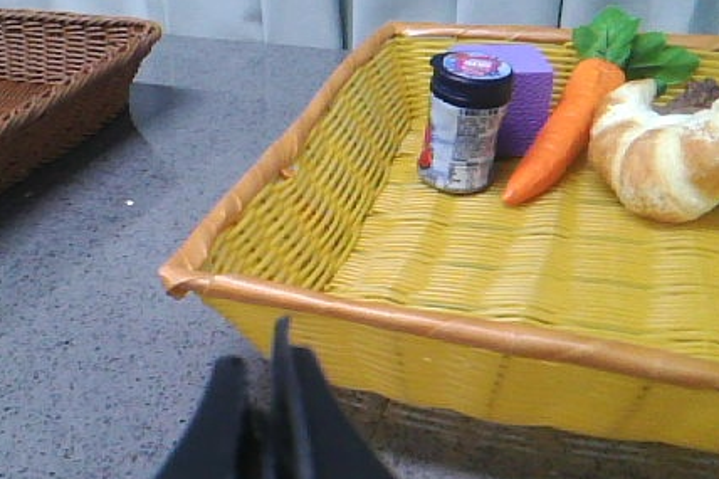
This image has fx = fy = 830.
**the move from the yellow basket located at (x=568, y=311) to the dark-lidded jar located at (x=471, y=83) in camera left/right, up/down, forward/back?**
2.7cm to the left, 12.1cm up, 7.7cm forward

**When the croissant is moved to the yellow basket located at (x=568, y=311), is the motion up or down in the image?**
Down

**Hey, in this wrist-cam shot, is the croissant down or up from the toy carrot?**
Down

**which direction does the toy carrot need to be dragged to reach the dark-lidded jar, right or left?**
Left

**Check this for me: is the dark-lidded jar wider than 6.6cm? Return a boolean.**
False

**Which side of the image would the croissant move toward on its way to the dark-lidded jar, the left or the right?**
Left

